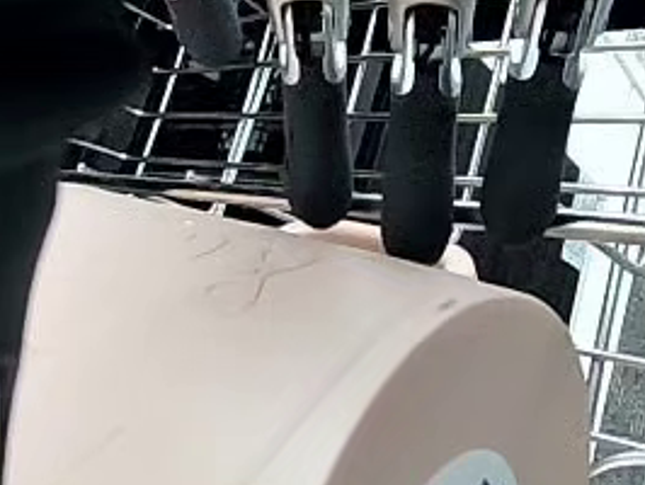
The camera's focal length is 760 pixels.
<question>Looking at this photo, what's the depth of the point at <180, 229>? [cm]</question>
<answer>Approx. 13.5 cm</answer>
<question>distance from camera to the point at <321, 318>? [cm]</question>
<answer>Approx. 10.1 cm</answer>
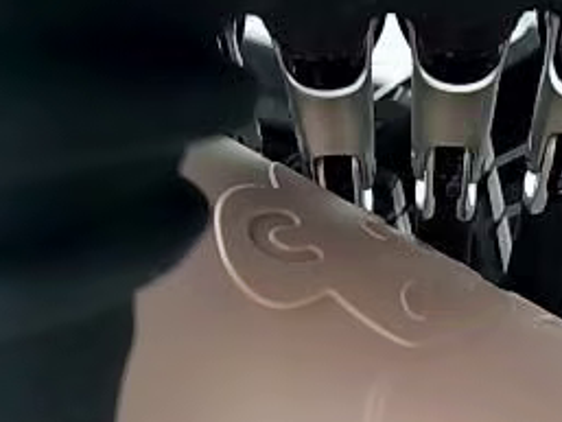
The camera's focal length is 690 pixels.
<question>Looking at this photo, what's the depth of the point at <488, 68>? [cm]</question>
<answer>Approx. 12.1 cm</answer>
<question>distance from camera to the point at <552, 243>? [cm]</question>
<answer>Approx. 14.0 cm</answer>
